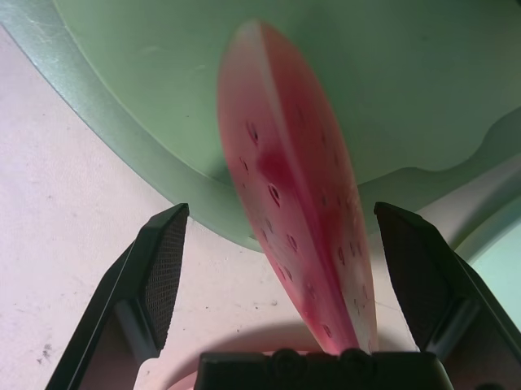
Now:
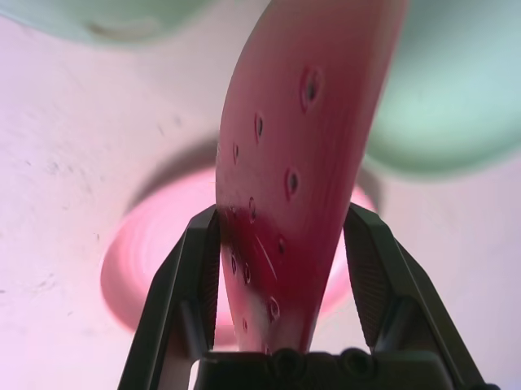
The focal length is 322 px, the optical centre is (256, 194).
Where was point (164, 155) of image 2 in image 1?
[244, 321]
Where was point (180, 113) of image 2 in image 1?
[276, 293]
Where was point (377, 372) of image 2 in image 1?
on the gripper
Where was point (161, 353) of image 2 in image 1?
on the gripper
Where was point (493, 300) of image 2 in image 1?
out of view
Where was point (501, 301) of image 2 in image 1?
out of view
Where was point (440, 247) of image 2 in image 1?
out of view
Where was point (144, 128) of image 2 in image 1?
[239, 297]
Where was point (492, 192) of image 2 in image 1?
out of view
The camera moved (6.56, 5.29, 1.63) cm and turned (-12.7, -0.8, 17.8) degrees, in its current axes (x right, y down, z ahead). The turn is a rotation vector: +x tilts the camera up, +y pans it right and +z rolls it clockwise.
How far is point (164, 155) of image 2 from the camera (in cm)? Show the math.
Match in image 1: (244, 321)
Lens distortion: small
With the camera's turn undone = (244, 321) rotated by (12.7, 0.8, -17.8) degrees = (275, 242)
Shift in x = 275 - 164 = 111 px
Pixels from centre = 275 - 256 = 19 px
Depth = (focal length × move right - pixels from centre × move ahead) / shift = (322 × 6.56 - 19 × 1.63) / 111 = (2112.32 - 30.97) / 111 = 2081.35 / 111 = 18.8 cm
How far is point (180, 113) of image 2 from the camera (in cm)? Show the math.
Match in image 1: (276, 293)
Lens distortion: small
With the camera's turn undone = (276, 293) rotated by (12.7, 0.8, -17.8) degrees = (297, 209)
Shift in x = 297 - 180 = 117 px
Pixels from centre = 297 - 256 = 41 px
Depth = (focal length × move right - pixels from centre × move ahead) / shift = (322 × 6.56 - 41 × 1.63) / 117 = (2112.32 - 66.83) / 117 = 2045.49 / 117 = 17.5 cm
